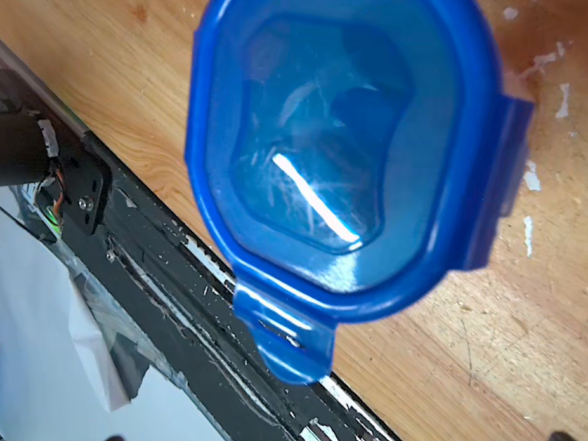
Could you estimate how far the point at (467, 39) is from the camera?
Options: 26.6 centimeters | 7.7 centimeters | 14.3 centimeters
7.7 centimeters
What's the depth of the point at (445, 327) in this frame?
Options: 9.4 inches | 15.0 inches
9.4 inches
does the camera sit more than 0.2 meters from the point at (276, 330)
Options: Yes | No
No
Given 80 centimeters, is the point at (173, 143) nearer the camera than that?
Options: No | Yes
Yes
